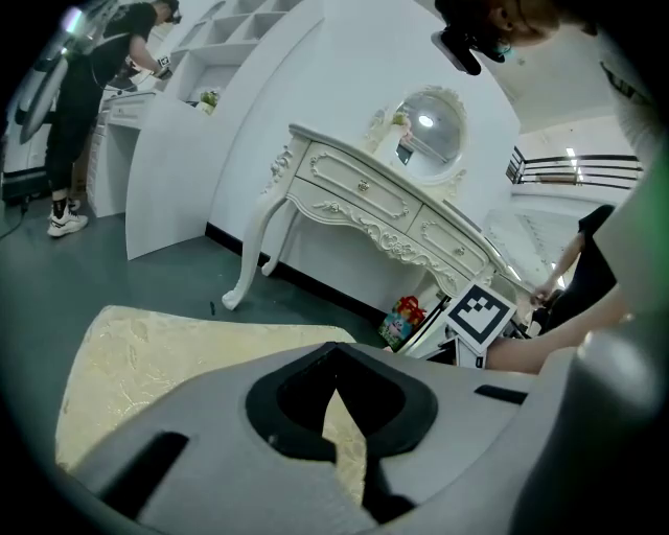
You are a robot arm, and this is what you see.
(1) What distance is the spot at <379, 274> from the camera at (mm)?
Solution: Approx. 1019 millimeters.
(2) Say the depth of the white ornate dressing table located at <387, 203>. [mm]
Solution: Approx. 453 millimeters.
(3) what is distance of the spot at <294, 268> to the camera
[mm]
Solution: Approx. 1021 millimeters.
(4) Which of the spot at <372, 325> and the spot at <237, 166> is the camera farther from?
Solution: The spot at <372, 325>.
(5) I'd like the distance from the camera to the spot at <337, 246>. [mm]
Solution: Approx. 967 millimeters.
(6) Is the spot at <316, 217> more than 290 millimeters from where the picture was taken? Write 1 for yes and 0 for no.
Solution: 1
(7) Please report the distance between the lens and the spot at <253, 320>. [mm]
Solution: Approx. 645 millimeters.
(8) need distance the spot at <316, 217> to the white ornate dressing table located at <387, 203>
[mm]
Solution: Approx. 224 millimeters.
